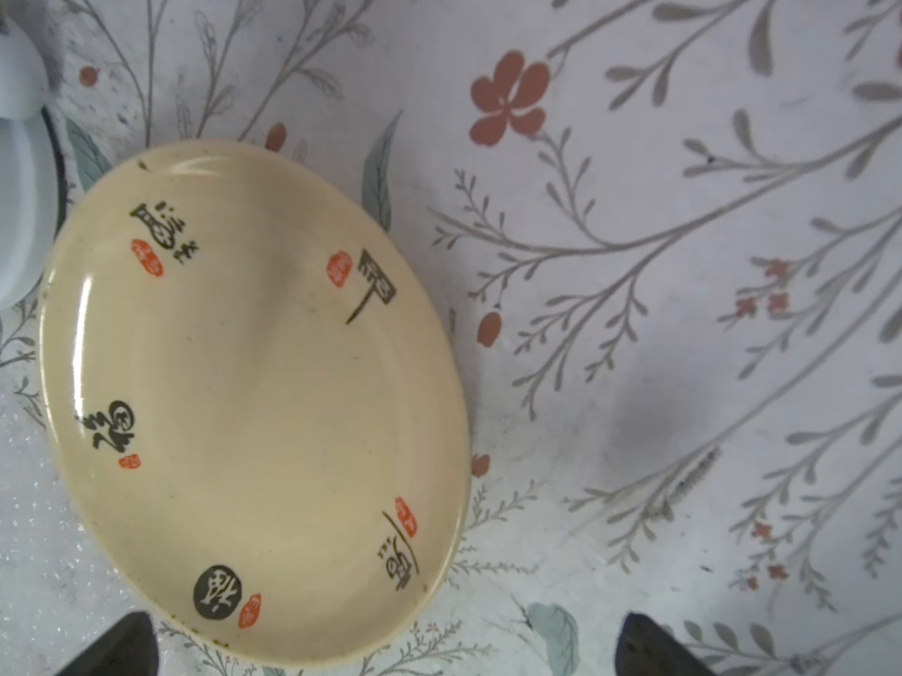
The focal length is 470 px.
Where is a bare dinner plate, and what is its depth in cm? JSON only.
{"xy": [250, 400], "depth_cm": 15.9}
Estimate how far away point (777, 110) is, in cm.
9.6
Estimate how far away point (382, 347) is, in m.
0.138
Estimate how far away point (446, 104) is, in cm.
11.8
